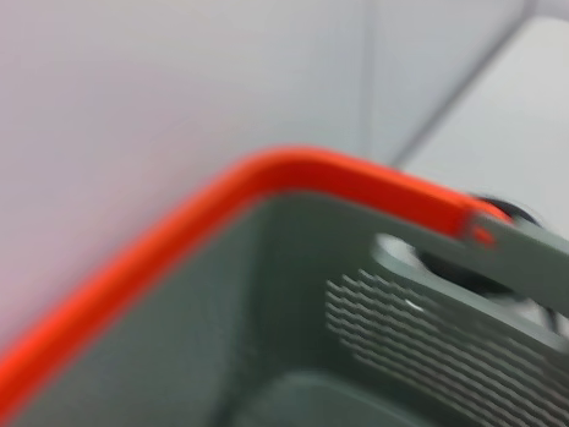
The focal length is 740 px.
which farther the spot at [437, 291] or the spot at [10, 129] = the spot at [437, 291]
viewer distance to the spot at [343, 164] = 0.398 m
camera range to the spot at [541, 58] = 0.778 m
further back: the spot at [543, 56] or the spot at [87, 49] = the spot at [543, 56]
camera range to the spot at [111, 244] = 0.375 m
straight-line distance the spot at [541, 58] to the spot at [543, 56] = 0.003 m
